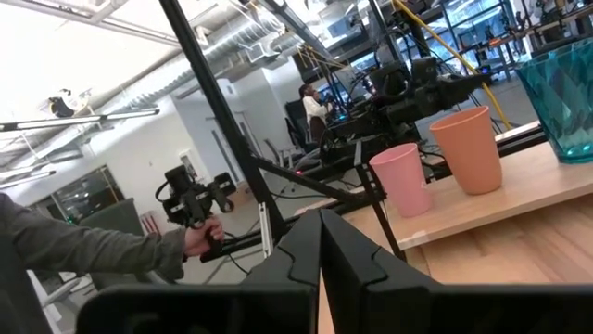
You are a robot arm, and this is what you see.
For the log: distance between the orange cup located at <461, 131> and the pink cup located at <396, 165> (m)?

Around 0.105 metres.

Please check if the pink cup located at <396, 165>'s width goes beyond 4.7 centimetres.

Yep.

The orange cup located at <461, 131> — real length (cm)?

Around 13.5 centimetres.

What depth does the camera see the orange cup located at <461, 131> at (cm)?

Around 43.8 centimetres.

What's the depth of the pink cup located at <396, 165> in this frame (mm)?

Around 473 millimetres.

